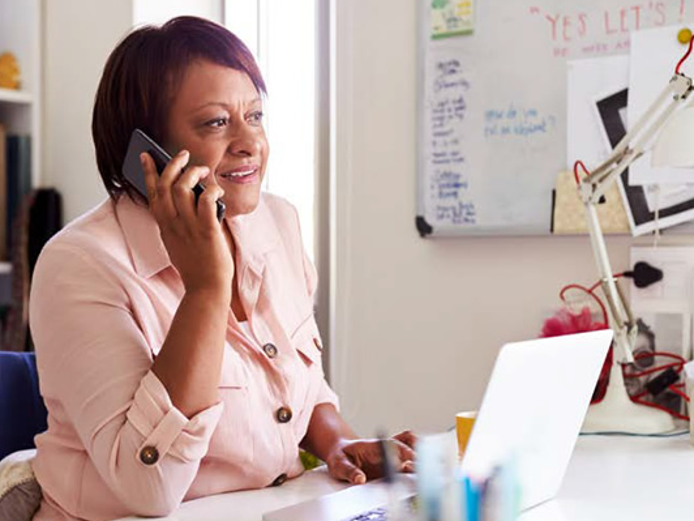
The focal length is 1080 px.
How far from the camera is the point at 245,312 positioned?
1595mm

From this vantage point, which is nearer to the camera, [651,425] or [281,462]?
[281,462]

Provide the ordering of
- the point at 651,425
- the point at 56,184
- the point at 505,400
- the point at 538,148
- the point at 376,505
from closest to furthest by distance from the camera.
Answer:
1. the point at 505,400
2. the point at 376,505
3. the point at 651,425
4. the point at 538,148
5. the point at 56,184

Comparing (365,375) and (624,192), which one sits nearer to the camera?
(624,192)

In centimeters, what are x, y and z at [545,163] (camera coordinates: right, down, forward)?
(42, -21, 234)

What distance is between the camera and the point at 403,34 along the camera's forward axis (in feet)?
8.43

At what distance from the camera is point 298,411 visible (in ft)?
5.18

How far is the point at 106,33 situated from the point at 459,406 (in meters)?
1.41

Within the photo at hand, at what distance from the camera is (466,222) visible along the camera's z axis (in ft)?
8.01

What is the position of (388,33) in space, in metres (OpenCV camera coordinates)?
(0.10, -0.54, 2.59)

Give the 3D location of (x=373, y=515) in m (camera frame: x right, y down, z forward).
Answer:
(0.03, 0.28, 1.20)

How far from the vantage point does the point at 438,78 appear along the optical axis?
249 centimetres

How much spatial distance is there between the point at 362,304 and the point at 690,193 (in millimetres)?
826

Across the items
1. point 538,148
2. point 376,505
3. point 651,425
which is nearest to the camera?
point 376,505

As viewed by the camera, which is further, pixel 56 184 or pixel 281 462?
pixel 56 184

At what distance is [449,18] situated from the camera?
2468 mm

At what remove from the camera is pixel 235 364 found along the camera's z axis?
4.81ft

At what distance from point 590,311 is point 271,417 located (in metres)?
0.96

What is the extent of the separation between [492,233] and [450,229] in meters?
0.11

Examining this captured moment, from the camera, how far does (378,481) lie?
1.47m

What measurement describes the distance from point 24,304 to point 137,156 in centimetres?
160

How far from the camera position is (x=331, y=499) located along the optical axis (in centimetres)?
129

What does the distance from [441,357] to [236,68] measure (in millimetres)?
1127
